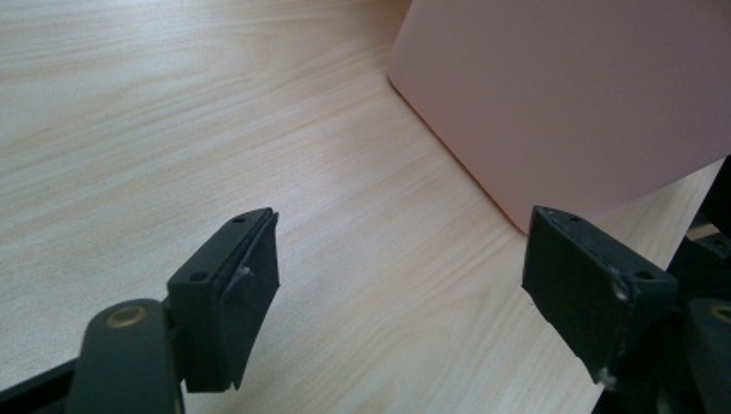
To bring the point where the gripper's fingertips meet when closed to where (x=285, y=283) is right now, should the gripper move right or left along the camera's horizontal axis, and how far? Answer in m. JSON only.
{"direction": "left", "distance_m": 0.042}

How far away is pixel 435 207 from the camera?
0.631 ft

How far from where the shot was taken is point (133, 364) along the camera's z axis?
5.4 centimetres

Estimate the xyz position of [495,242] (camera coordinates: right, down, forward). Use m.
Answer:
(0.069, 0.019, 0.196)

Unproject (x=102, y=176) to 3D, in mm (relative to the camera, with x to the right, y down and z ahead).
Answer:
(-101, -11, 143)

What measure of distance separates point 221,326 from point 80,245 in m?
0.096

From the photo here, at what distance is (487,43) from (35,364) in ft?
0.674

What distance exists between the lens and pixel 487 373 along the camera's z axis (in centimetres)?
15.9

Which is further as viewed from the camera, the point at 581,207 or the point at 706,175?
the point at 706,175

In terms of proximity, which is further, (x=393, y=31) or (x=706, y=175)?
(x=706, y=175)

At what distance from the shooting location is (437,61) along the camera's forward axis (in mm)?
193

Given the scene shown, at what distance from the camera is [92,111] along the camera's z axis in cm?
15.3

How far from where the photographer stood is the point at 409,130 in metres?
0.212

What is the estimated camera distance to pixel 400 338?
15.3 centimetres

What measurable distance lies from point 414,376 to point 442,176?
0.341 ft

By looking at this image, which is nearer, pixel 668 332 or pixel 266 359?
pixel 668 332

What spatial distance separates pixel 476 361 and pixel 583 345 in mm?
90

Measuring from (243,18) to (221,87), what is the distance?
5.6 centimetres

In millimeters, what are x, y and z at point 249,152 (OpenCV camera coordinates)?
(-52, -24, 170)

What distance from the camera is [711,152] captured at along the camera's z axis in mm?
130

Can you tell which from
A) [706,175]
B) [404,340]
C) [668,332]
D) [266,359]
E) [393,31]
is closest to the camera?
[668,332]

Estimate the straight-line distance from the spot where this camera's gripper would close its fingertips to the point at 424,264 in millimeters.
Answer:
67

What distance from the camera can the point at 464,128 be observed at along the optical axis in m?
0.199

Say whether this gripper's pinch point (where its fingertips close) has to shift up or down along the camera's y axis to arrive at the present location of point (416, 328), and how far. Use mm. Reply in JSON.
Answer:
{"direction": "down", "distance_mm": 45}

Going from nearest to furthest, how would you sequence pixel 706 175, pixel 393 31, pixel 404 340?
pixel 404 340
pixel 393 31
pixel 706 175

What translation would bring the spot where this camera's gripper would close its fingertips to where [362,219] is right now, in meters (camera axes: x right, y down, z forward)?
(-0.011, 0.000, 0.061)

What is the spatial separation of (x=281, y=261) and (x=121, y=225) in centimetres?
6.0
